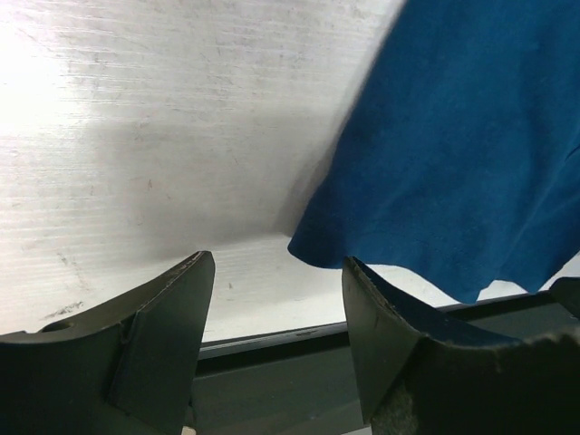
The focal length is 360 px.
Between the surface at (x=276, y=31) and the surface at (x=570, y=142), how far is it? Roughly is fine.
0.15 meters
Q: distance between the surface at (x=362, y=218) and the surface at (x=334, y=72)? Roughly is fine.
0.07 meters
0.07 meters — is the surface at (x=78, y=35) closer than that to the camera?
nope
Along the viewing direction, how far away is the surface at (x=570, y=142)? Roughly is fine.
0.17 meters
